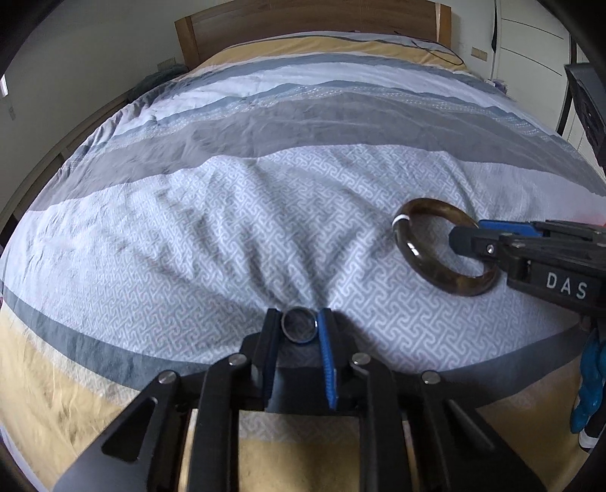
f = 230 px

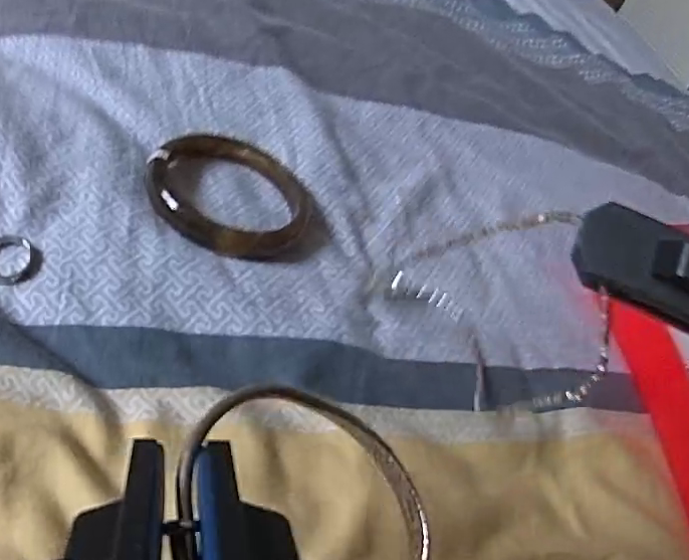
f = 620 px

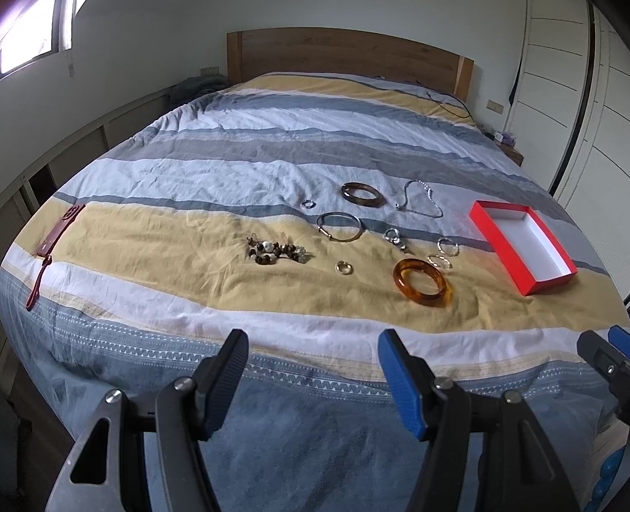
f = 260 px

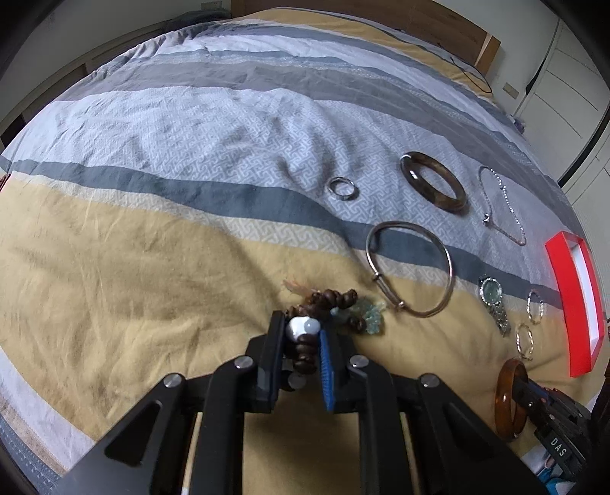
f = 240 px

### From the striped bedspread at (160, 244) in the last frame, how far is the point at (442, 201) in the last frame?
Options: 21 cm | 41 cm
21 cm

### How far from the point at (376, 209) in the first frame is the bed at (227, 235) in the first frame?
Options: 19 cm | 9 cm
9 cm

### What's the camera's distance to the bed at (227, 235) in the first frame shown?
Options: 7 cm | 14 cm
14 cm

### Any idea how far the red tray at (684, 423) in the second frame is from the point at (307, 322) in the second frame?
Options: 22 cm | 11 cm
22 cm

